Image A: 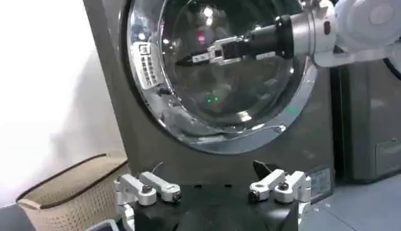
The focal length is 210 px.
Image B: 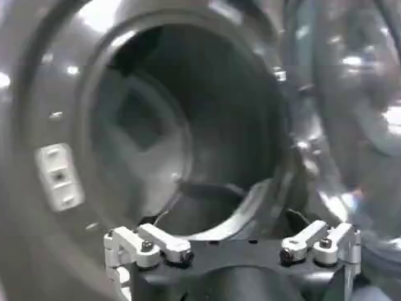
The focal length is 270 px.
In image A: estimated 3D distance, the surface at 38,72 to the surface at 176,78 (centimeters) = 107.0
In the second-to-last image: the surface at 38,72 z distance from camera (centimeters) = 115.7
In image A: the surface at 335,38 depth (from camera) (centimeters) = 28.4
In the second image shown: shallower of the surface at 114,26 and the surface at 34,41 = surface at 34,41
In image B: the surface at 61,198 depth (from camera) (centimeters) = 35.6
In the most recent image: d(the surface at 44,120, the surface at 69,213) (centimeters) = 12.2
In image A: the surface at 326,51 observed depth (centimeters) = 29.9
